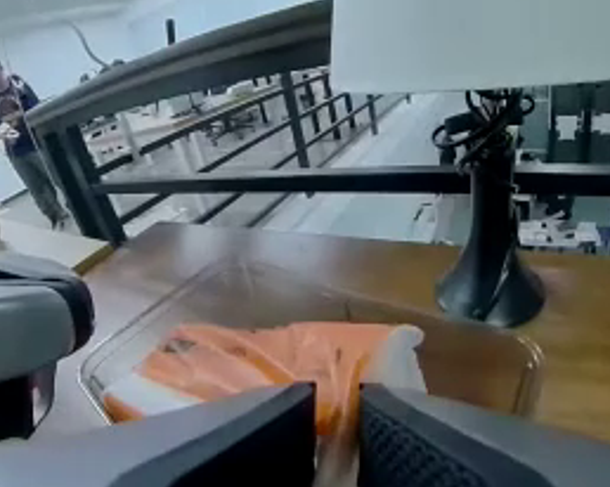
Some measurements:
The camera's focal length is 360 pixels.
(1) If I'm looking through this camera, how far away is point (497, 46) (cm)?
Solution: about 11.6 cm
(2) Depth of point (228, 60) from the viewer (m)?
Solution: about 0.434 m
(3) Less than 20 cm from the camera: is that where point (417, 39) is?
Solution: yes
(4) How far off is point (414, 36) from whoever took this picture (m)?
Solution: about 0.135 m
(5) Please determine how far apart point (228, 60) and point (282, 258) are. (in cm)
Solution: about 27.0 cm
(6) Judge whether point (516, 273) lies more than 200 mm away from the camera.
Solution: yes
